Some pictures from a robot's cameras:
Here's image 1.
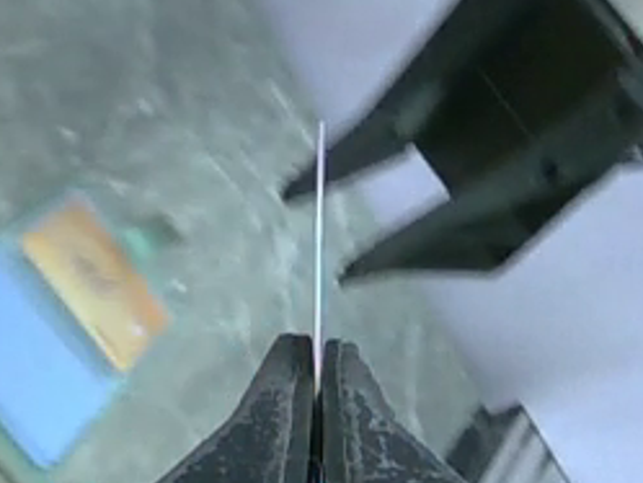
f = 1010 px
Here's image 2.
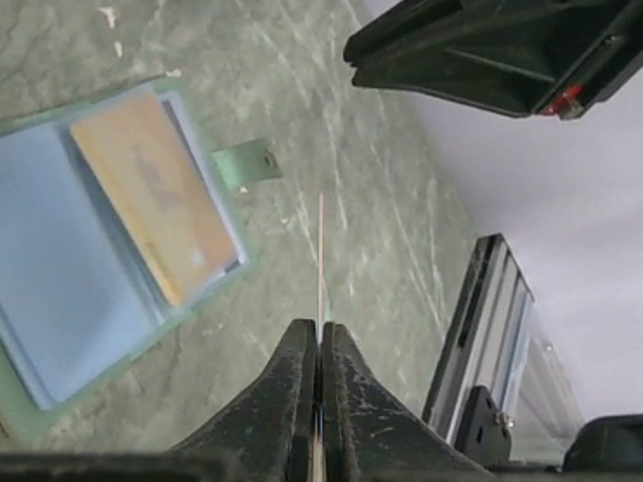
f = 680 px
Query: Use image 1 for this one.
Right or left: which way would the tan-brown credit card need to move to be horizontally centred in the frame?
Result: Right
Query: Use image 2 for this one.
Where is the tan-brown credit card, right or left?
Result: Left
